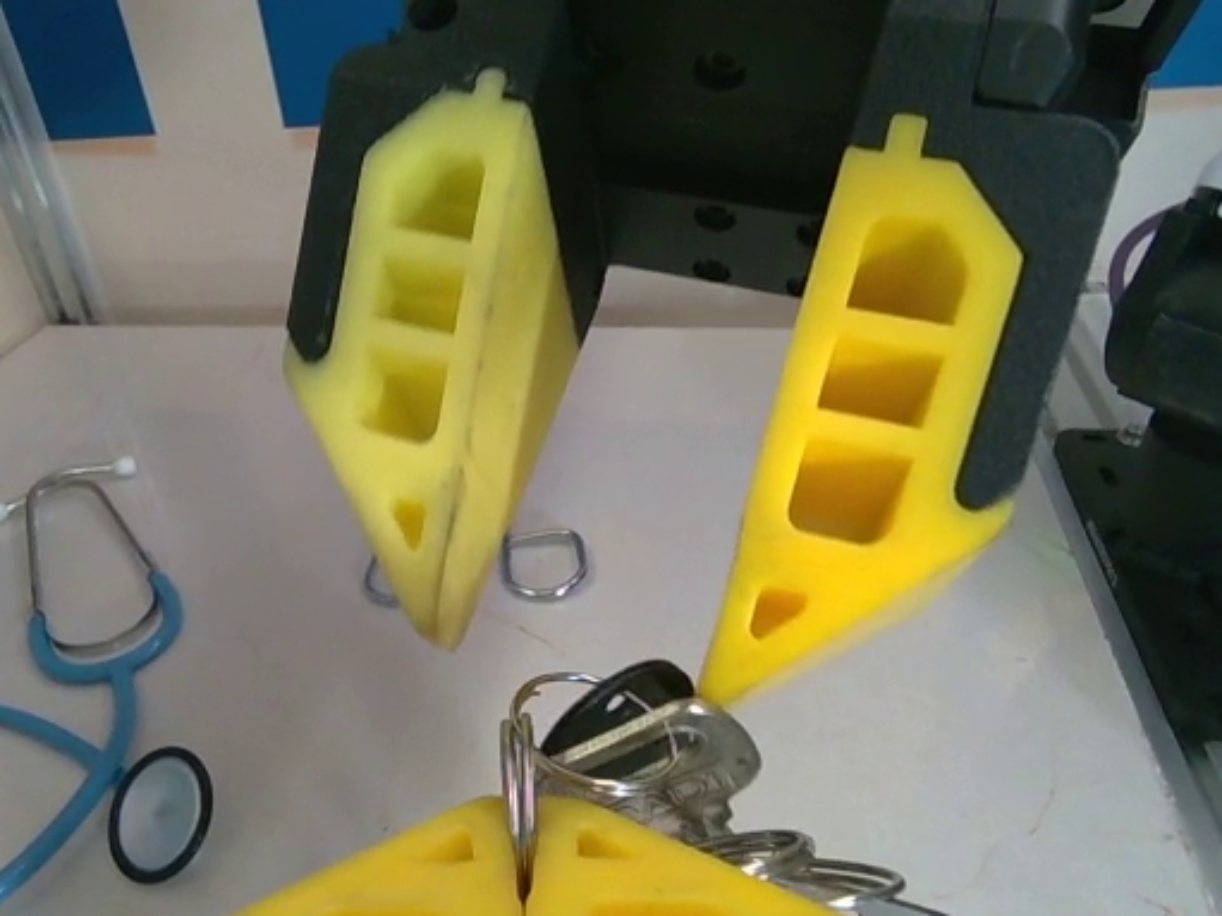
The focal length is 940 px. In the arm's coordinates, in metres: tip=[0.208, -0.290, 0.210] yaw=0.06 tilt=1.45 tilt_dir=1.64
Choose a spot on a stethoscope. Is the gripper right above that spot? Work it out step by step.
Stethoscope: pixel (163, 795)
Spot straight below the gripper: (529, 851)
Offset right in the picture ≈ -0.151 m
Offset up in the picture ≈ 0.168 m
Picture right, in the arm's axes = (cos(yaw), sin(yaw)) = (cos(0.06), sin(0.06)) = (0.998, 0.060)
Picture up, in the arm's axes = (-sin(yaw), cos(yaw)) = (-0.060, 0.998)
Move = offset right × picture right + offset up × picture up = -0.151 × (0.998, 0.060) + 0.168 × (-0.060, 0.998) = (-0.161, 0.159) m
Target = tip + move = (0.208, -0.290) + (-0.161, 0.159) = (0.047, -0.131) m
Distance to move = √((-0.161)² + 0.159²) = 0.226 m
Lined up (within 0.02 m)? 0.226 ≥ 0.02, so no
